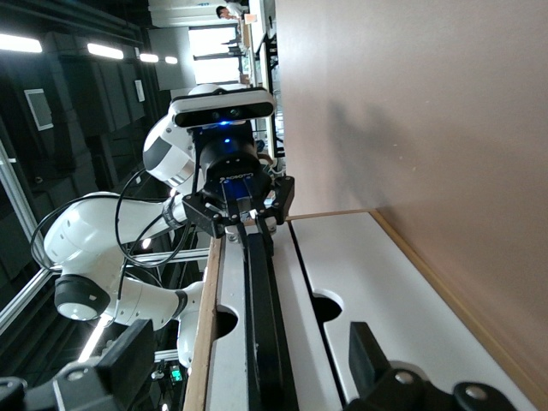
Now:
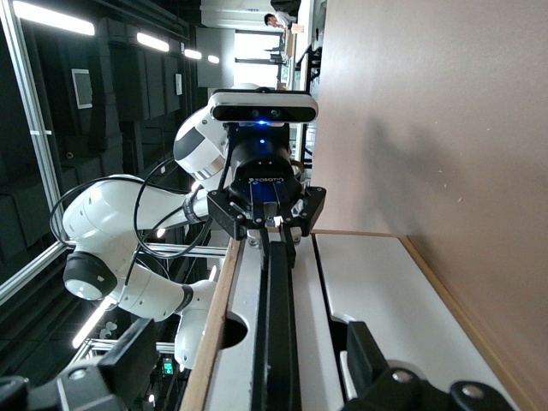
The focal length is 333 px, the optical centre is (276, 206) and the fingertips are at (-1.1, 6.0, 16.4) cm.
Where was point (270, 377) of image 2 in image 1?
[260, 353]
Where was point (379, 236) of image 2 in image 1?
[351, 213]
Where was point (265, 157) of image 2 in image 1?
[232, 155]
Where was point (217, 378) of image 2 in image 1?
[215, 365]
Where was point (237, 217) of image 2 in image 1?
[214, 217]
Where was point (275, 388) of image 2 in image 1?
[265, 362]
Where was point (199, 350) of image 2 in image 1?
[195, 343]
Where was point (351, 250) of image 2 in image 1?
[326, 230]
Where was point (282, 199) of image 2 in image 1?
[254, 193]
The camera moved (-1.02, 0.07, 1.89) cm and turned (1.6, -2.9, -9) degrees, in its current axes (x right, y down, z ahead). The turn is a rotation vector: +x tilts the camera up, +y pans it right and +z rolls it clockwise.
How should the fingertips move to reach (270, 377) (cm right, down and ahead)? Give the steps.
Same point in image 1: (260, 353)
Lens distortion: small
Without the rotation = (260, 353) rotated by (-1.6, 2.9, 9) degrees = (253, 361)
Shift in x = 253 − 270 = -17 px
Pixels from centre = 253 − 276 = -23 px
Depth = (focal length × move right − pixels from centre × move ahead) ÷ shift = (333 × (-1.02) − (-23) × 1.89) ÷ (-17) = (-339.66 − (-43.47)) ÷ (-17) = -296.19 ÷ (-17) = 17.4 cm
Right of the camera = (x − centre x) × depth ÷ focal length = (270 − 276) × 17.4 ÷ 333 = -0.3 cm
Down from the camera = (y − centre y) × depth ÷ focal length = (377 − 206) × 17.4 ÷ 333 = 8.9 cm
Offset = (right, down, depth) − fingertips = (-0.3, 8.9, 17.4) − (-1.1, 6.0, 16.4) = (0.8, 2.9, 1.0) cm
Is that point where the fingertips would close? no
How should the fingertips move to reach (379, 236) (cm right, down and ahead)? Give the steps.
Same point in image 1: (351, 213)
Lens distortion: small
Without the rotation = (351, 213) rotated by (-1.6, 2.9, 9) degrees = (366, 236)
Shift in x = 366 − 379 = -13 px
Pixels from centre = 366 − 276 = 90 px
Depth = (focal length × move right − pixels from centre × move ahead) ÷ shift = (333 × (-1.02) − 90 × 1.89) ÷ (-13) = (-339.66 − 170.1) ÷ (-13) = -509.76 ÷ (-13) = 39.2 cm
Right of the camera ≈ 12.3 cm
Down from the camera ≈ 3.5 cm
Offset = (right, down, depth) − fingertips = (12.3, 3.5, 39.2) − (-1.1, 6.0, 16.4) = (13.4, -2.5, 22.8) cm
Is that point where the fingertips would close? no
